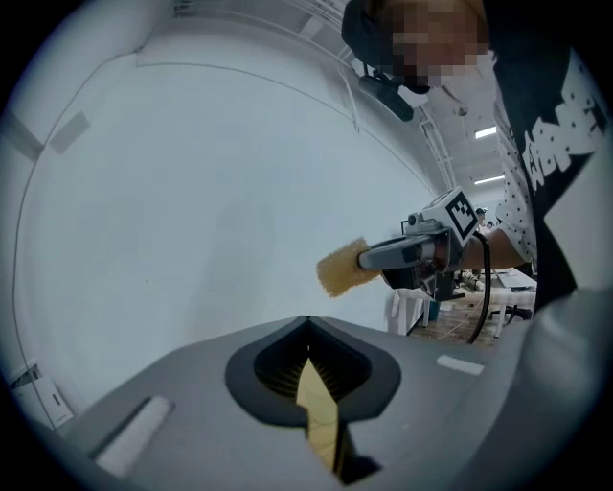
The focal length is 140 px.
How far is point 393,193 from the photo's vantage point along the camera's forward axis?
1234 millimetres

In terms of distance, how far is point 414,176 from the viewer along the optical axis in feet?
5.766

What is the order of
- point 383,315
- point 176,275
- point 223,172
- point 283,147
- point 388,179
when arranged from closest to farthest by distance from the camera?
point 176,275 → point 223,172 → point 283,147 → point 383,315 → point 388,179

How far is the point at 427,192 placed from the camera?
2.160 m

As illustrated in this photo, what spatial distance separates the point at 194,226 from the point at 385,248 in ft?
1.807

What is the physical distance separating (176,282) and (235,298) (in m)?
0.212

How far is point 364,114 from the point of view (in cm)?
114.6

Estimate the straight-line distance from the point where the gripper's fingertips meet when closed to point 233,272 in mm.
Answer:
467

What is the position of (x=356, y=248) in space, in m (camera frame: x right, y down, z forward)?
(0.071, 0.007, 0.201)

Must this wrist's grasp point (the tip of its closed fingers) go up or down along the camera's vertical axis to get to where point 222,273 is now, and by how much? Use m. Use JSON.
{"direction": "down", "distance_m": 0.053}

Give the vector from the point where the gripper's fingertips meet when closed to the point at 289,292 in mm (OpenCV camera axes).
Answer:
(-83, 159, 491)

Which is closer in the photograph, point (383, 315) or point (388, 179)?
point (383, 315)

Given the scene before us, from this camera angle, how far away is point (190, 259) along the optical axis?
1.333ft

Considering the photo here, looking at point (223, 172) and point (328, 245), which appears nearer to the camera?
point (223, 172)

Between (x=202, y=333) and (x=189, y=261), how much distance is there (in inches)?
10.24

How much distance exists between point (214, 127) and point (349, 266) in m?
0.748

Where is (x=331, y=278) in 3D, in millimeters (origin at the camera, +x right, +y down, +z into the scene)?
(36, 51, 205)

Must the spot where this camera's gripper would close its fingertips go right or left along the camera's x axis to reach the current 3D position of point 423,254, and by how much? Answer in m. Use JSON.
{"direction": "right", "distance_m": 0.144}

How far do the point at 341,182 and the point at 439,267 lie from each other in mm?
781

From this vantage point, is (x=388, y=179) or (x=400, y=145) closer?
(x=388, y=179)

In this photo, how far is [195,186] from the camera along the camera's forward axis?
0.425 m

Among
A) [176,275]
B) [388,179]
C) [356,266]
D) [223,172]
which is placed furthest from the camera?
[388,179]

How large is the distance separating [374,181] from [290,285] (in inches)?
39.90

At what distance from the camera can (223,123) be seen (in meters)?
0.474

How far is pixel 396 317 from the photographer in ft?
3.622

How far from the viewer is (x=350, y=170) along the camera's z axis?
0.889 metres

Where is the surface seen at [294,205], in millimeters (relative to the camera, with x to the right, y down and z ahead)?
(-58, -174, 642)
